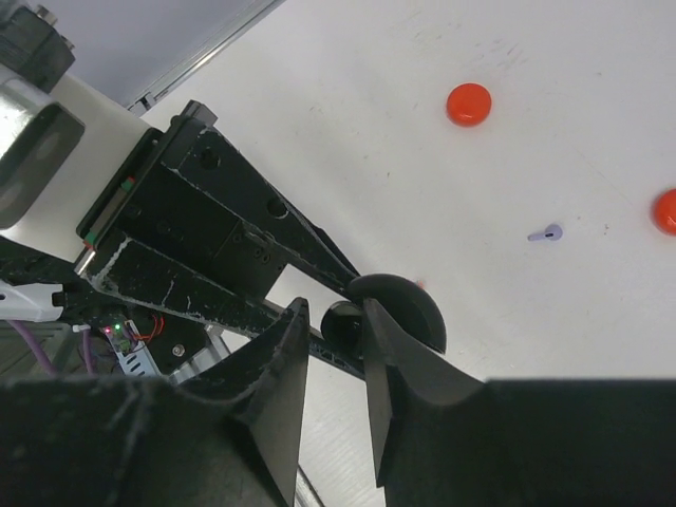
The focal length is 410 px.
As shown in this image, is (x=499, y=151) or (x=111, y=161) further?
(x=499, y=151)

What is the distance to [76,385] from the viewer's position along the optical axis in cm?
3.4

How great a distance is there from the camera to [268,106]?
52.8cm

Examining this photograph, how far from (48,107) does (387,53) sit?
476mm

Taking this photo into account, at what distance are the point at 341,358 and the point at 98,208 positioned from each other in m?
0.110

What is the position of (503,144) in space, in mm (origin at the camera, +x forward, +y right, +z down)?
(459, 184, -126)

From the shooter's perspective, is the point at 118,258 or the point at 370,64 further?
the point at 370,64

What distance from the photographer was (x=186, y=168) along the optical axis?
14.4cm

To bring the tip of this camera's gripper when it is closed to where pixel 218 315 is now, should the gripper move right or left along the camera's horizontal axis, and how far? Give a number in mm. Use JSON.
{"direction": "left", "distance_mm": 47}

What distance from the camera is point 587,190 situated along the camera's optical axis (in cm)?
43.3

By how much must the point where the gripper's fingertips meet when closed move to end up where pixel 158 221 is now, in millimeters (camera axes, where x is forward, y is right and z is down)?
(9, -68, -31)

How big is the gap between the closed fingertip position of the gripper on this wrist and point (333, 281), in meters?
0.025

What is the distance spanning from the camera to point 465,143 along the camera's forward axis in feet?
1.536

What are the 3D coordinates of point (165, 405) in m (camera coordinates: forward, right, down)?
(0.034, -0.015, 0.012)

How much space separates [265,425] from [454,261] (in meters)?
0.410

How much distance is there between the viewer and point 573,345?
0.409 m

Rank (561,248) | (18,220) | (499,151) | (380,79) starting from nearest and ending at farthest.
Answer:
(18,220) < (561,248) < (499,151) < (380,79)

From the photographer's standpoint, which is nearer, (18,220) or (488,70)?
(18,220)

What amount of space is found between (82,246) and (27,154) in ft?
0.167

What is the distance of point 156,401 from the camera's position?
0.033 meters

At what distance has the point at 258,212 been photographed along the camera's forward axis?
0.537 feet

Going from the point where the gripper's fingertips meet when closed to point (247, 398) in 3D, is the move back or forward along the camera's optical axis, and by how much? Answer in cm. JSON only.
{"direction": "back", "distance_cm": 9.0}

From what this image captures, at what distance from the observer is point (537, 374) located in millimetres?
411

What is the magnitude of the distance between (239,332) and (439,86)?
427 millimetres

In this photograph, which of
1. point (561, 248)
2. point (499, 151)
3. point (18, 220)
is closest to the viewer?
point (18, 220)

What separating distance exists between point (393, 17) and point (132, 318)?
493mm

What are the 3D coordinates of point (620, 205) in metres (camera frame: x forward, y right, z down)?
(0.424, 0.293, -0.053)
